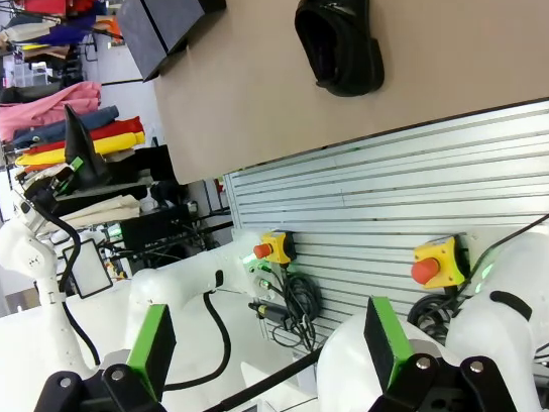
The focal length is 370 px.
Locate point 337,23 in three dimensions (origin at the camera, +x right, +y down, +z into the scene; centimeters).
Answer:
(8.3, -23.6, 43.3)

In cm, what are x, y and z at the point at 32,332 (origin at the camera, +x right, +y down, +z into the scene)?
(-81.1, 43.0, 99.6)

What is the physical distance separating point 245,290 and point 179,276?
23.2 cm

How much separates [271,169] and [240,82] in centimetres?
29.0

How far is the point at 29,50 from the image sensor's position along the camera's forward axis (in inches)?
154.77

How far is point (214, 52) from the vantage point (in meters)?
0.814

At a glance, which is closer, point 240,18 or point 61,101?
point 240,18

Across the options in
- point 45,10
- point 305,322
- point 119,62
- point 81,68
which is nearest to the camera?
point 305,322

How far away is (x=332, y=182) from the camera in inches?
32.36

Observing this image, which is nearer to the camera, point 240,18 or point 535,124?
point 535,124

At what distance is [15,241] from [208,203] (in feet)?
8.216

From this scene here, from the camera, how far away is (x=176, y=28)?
79.0 cm

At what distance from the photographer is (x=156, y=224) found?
3.242m

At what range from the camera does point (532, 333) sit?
32.2 cm

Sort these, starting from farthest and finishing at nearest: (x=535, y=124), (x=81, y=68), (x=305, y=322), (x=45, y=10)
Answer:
(x=81, y=68) > (x=45, y=10) > (x=305, y=322) > (x=535, y=124)

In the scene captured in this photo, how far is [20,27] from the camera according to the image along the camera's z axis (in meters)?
3.484

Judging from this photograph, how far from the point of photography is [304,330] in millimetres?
1001

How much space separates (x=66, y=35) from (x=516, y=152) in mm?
5163

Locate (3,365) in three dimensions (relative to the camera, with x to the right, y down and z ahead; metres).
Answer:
(-0.905, 0.538, 0.906)

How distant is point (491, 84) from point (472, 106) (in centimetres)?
3.9

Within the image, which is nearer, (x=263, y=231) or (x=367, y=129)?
(x=367, y=129)

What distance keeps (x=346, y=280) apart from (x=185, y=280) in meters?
0.414

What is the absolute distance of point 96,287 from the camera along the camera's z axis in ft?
3.605
